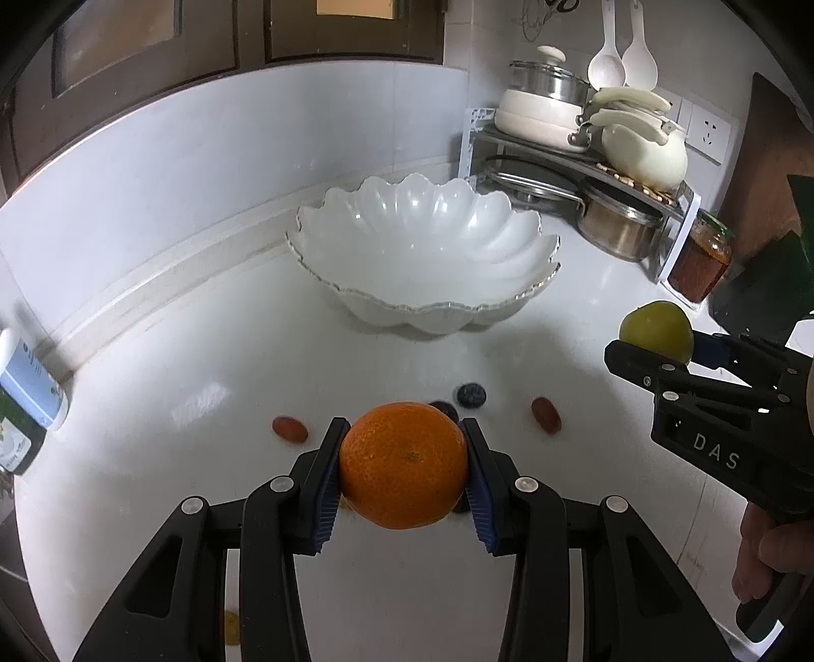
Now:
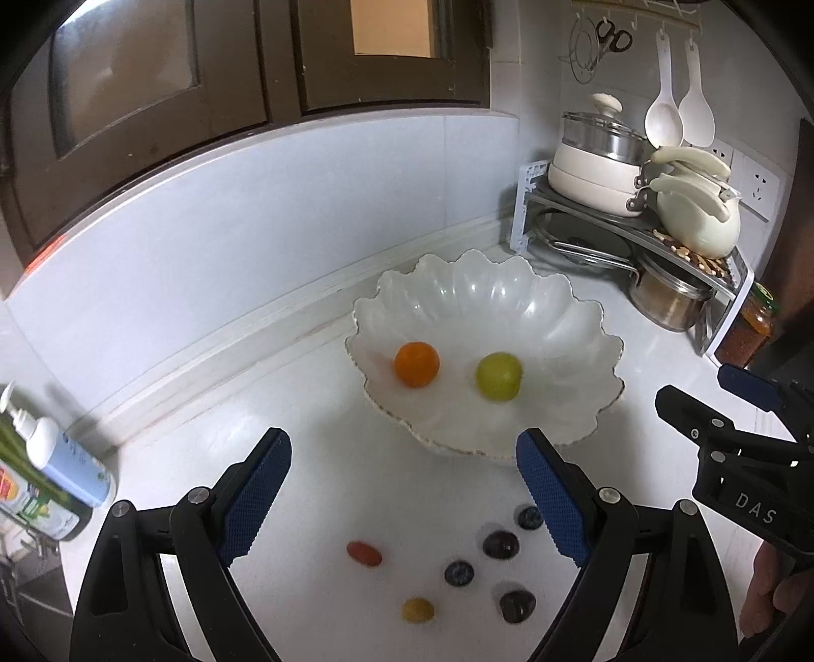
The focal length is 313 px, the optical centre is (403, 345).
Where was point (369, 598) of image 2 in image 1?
hidden
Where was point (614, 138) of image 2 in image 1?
[556, 80]
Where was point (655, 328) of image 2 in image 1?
[606, 257]
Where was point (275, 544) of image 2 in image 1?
[206, 428]
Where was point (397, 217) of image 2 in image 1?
[347, 149]
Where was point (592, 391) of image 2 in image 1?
[530, 280]
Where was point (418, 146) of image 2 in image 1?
[368, 87]
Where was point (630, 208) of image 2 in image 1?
[572, 142]
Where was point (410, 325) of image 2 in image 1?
[351, 232]
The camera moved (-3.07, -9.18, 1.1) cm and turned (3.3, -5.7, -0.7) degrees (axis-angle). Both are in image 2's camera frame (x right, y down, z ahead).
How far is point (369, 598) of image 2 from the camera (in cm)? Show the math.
Same point in image 1: hidden, so can't triangulate
Depth ~ 18.4 cm
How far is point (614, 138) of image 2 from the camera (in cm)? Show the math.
Same point in image 1: (556, 80)
Lens distortion: too large to triangulate
Depth ~ 29.6 cm
